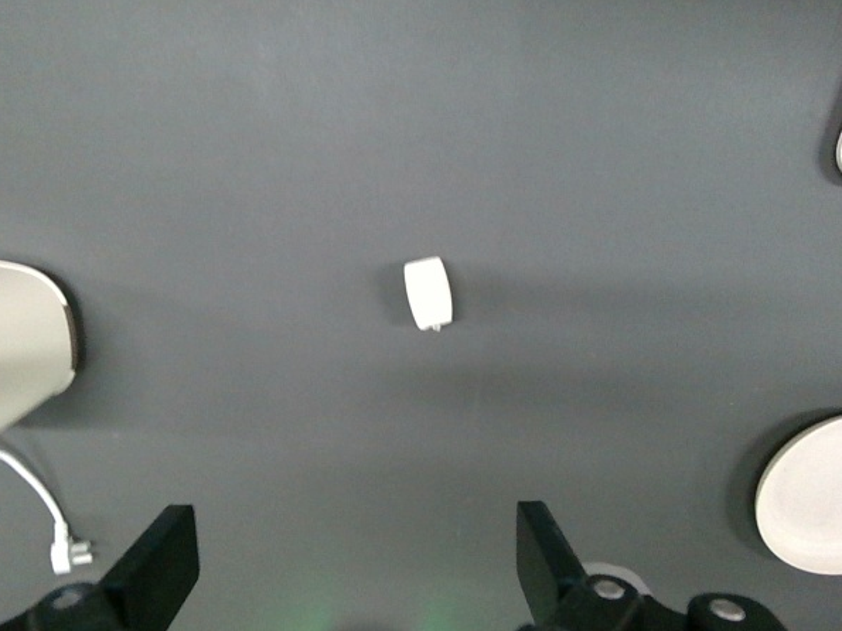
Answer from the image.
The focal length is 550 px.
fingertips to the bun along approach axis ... 34 cm
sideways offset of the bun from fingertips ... 4 cm right
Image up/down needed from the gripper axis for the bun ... up
